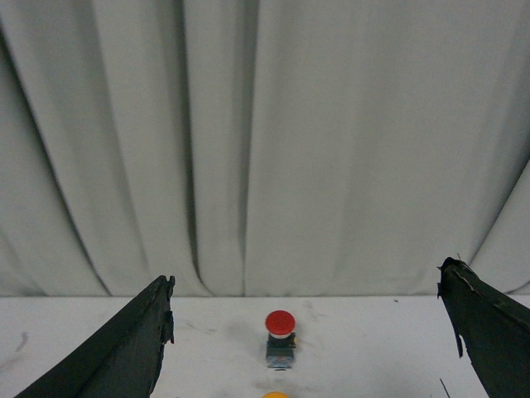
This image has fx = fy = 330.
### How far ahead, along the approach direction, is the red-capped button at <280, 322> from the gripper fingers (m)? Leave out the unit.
0.207

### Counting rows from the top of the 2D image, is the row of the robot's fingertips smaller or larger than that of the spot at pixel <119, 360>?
smaller

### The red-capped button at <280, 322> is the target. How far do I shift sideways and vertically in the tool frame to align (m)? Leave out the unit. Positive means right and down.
(0.010, 0.268)

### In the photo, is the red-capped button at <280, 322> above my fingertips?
no

